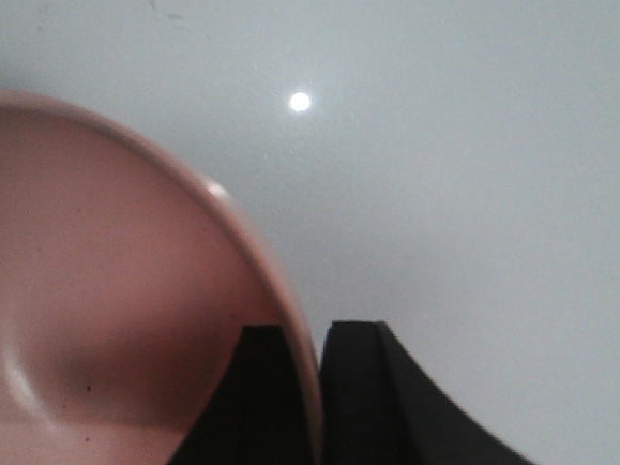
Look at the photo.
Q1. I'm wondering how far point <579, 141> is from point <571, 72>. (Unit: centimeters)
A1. 4.7

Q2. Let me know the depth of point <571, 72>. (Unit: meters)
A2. 0.328

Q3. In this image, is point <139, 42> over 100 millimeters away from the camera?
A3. Yep.

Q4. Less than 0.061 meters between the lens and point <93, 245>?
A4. Nope.

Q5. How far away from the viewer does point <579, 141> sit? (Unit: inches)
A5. 12.4

